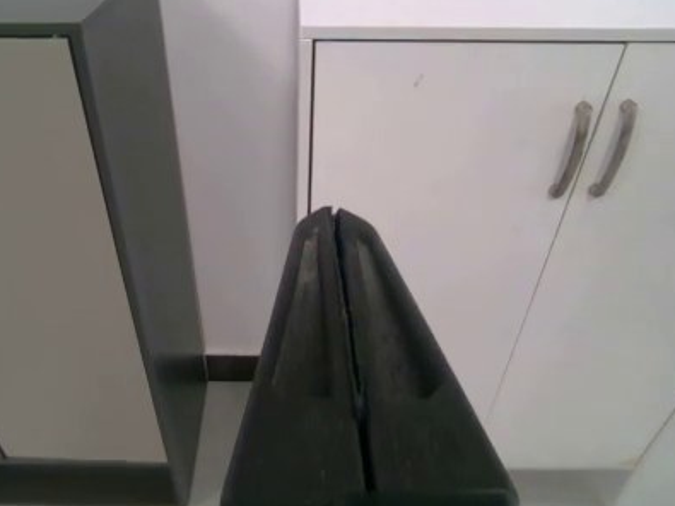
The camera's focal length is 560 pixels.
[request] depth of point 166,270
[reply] It's about 75.7 centimetres away.
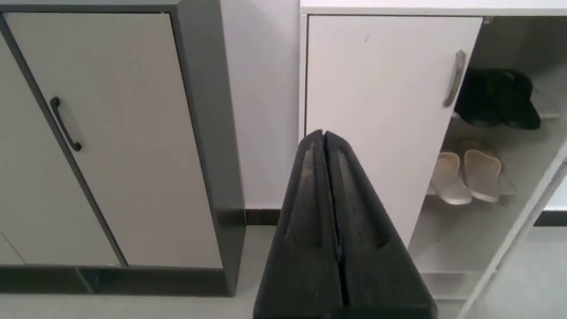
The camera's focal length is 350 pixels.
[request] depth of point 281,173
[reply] It's about 106.0 centimetres away.
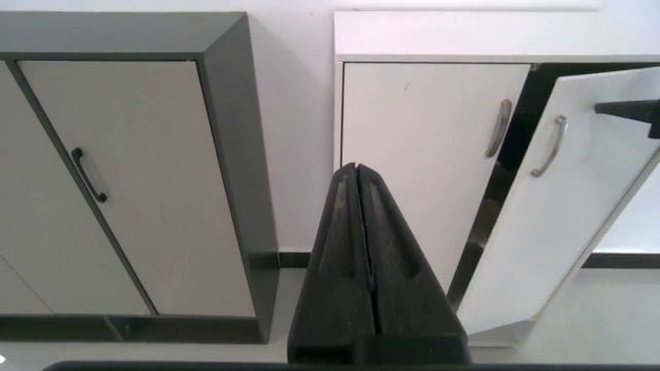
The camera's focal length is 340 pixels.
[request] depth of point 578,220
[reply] It's about 67.3 centimetres away.
